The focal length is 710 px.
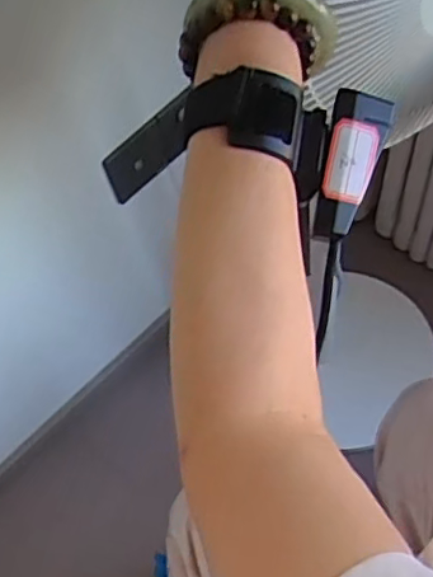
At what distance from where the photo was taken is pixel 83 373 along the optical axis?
114.0 cm

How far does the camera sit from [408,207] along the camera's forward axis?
1230mm

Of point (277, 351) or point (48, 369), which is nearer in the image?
point (277, 351)

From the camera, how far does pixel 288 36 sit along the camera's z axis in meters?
0.339

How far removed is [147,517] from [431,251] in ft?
2.236

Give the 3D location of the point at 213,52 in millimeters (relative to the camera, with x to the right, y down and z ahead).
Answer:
(-1, -108, 348)

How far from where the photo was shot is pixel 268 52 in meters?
0.346

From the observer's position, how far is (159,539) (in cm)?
122.9

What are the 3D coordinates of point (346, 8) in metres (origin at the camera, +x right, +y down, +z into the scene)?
(0.074, -0.158, 0.429)

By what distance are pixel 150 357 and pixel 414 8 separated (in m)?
0.819

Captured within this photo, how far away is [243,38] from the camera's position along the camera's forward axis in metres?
0.338

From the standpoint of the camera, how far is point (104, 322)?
3.623 ft

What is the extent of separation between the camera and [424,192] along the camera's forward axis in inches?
46.01

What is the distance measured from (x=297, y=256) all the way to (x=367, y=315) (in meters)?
0.884

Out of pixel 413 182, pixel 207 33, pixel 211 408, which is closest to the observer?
pixel 211 408

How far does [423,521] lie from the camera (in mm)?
645

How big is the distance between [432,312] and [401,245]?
150mm

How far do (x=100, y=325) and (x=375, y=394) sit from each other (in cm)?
45.9

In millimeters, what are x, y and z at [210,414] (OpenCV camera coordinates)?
(-3, 50, 279)

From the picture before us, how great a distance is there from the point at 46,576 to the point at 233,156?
3.553ft

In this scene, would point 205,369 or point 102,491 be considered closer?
point 205,369

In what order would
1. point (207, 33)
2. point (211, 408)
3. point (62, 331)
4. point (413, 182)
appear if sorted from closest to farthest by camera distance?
1. point (211, 408)
2. point (207, 33)
3. point (62, 331)
4. point (413, 182)

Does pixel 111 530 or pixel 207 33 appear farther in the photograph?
pixel 111 530
